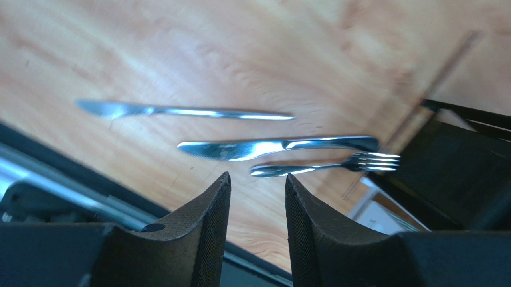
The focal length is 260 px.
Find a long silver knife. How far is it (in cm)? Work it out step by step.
Pixel: (228, 150)
Edges: (185, 152), (378, 145)
Size in the image = sqrt((378 - 185)^2 + (152 - 145)^2) = 193 px
Real size: about 22.0 cm
Distance = focal length * real size / size in the image = 260 * 22.0 / 193 = 29.6 cm
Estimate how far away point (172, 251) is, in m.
0.049
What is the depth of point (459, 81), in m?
0.289
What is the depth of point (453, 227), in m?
0.200
